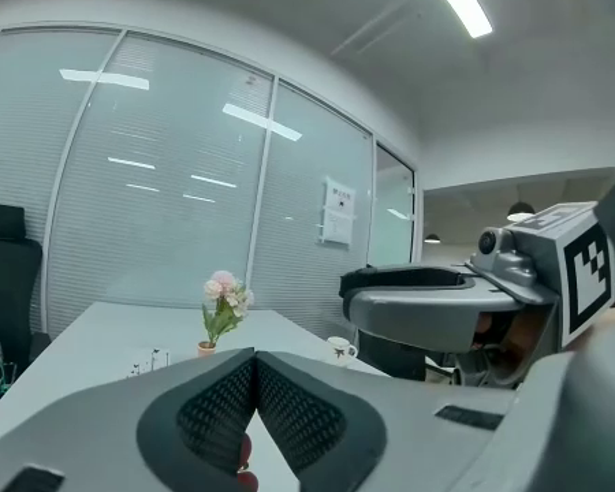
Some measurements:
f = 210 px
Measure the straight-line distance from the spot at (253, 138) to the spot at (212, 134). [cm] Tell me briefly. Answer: As the crow flies, the spot at (253, 138) to the spot at (212, 134) is 26.4 cm.
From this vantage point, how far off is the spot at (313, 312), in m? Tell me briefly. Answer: The depth of the spot at (313, 312) is 1.512 m.
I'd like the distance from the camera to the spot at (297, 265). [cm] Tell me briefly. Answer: The depth of the spot at (297, 265) is 140.7 cm.
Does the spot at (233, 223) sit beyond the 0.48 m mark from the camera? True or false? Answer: True.
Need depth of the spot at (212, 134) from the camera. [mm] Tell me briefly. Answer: Seen from the camera, the spot at (212, 134) lies at a depth of 1019 mm.
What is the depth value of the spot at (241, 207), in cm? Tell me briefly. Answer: From the viewpoint of this photo, the spot at (241, 207) is 114.2 cm away.
